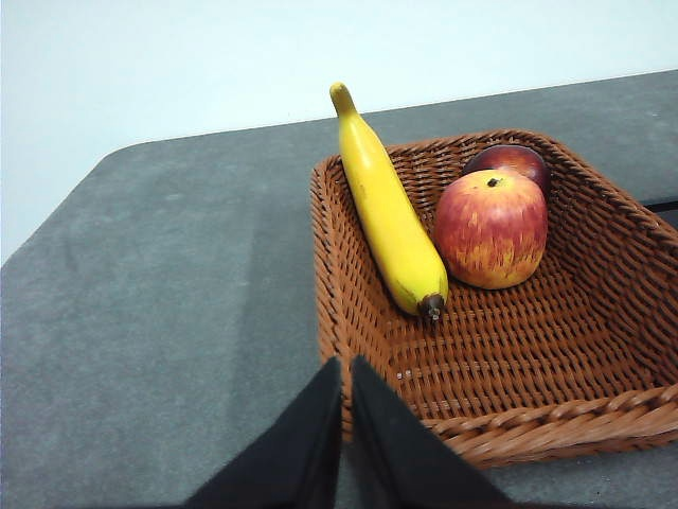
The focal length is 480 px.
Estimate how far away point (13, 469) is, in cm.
25.0
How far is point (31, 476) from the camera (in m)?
0.245
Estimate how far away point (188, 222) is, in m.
0.471
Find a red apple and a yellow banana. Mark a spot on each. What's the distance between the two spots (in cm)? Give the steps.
Red apple: at (491, 227), depth ~ 28.1 cm
Yellow banana: at (410, 265), depth ~ 28.0 cm
Offset across the image ~ 5.2 cm
Depth offset = 28.1 - 28.0 = 0.1 cm
Total distance = sqrt(offset across the image**2 + depth offset**2) = sqrt(5.2**2 + 0.1**2) = 5.2 cm
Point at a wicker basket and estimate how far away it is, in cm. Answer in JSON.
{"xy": [556, 365], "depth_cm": 25.9}
